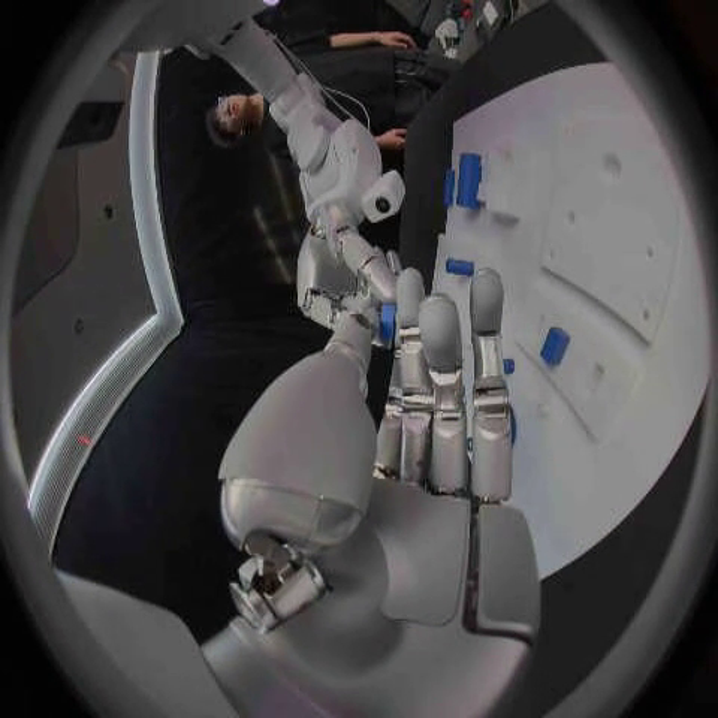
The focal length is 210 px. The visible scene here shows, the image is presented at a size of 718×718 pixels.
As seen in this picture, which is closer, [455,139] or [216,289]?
[455,139]

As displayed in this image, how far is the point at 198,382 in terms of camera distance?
1.095m

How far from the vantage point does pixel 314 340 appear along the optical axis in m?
1.419

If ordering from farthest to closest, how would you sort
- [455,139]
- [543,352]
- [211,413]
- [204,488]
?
1. [211,413]
2. [204,488]
3. [455,139]
4. [543,352]

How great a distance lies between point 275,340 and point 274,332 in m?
0.097

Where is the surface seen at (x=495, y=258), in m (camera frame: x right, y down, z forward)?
(0.159, -0.095, 0.204)

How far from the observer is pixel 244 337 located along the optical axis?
1.461 m

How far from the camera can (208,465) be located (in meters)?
0.725

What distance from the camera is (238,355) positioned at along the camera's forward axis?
51.23 inches

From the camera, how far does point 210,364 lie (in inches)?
48.16

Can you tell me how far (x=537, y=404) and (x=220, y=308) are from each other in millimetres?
2285

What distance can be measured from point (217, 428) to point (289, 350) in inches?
24.33

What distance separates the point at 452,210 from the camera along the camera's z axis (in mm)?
295

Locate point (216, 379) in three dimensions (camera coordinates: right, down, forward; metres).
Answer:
(-0.929, 0.107, 1.122)

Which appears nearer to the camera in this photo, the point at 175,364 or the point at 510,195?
the point at 510,195

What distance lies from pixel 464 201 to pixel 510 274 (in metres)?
0.105

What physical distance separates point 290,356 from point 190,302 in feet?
5.043

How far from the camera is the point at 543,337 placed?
0.466 ft

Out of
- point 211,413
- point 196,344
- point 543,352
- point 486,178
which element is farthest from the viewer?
point 196,344

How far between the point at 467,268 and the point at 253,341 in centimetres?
150.8

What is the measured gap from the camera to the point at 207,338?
145.4cm

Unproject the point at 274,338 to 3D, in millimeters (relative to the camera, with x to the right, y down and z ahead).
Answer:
(-639, -115, 1434)

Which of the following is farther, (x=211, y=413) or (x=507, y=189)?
(x=211, y=413)
